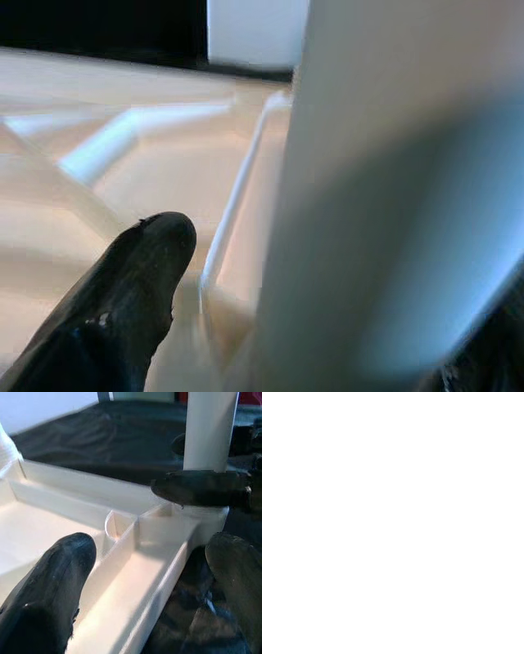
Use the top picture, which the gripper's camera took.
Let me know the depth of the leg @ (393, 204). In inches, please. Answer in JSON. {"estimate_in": 2.2}
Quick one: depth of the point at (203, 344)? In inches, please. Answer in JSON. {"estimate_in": 4.0}
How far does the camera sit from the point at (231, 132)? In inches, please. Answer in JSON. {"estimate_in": 12.0}
